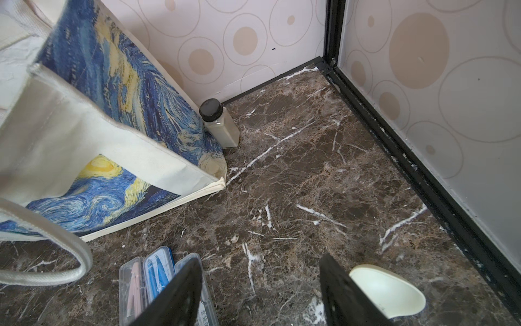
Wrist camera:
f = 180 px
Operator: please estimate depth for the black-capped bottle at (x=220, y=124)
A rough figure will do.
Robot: Around 34 centimeters.
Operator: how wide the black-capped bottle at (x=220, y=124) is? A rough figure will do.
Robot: Around 5 centimeters.
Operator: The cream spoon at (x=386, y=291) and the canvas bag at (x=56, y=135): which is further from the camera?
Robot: The cream spoon.
